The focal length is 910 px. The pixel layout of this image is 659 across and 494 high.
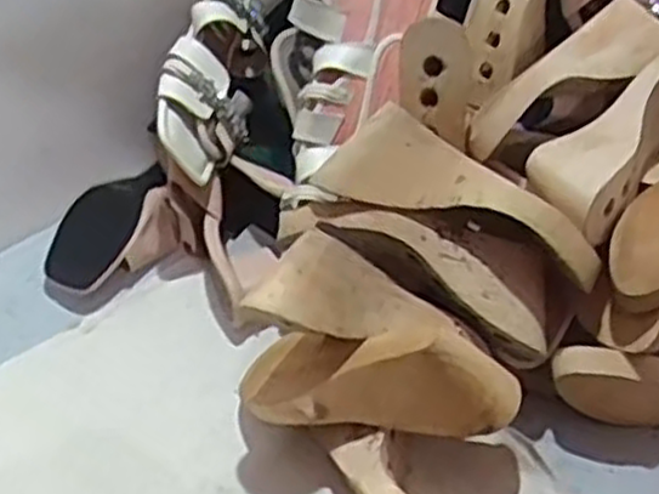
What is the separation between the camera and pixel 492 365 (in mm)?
651

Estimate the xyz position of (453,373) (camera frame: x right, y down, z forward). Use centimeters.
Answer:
(8.6, 8.8, 63.0)

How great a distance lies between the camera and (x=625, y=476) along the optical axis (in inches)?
27.47

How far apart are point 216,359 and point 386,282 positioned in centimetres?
19.4

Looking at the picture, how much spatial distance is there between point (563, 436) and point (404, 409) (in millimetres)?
157

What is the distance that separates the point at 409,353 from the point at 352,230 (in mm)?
112

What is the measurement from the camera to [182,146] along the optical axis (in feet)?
2.712

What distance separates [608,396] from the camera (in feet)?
2.264

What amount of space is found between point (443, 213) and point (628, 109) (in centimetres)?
18.0

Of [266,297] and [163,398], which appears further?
[163,398]

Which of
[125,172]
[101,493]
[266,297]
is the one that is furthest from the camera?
[125,172]

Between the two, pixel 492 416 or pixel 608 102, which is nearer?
pixel 492 416

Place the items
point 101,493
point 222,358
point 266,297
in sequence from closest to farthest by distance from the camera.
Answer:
point 266,297
point 101,493
point 222,358

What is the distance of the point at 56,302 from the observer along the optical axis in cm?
85.9

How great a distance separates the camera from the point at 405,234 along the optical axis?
68.2 cm

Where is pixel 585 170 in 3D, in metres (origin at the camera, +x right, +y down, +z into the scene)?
(0.192, -0.057, 0.670)

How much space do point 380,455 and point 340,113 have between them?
0.291m

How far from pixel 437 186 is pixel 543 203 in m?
0.080

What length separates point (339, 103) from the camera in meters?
0.776

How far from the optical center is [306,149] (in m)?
0.780

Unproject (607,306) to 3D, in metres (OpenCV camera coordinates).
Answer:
(0.219, 0.047, 0.704)

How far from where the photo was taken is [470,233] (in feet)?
2.314

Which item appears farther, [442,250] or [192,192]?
[192,192]
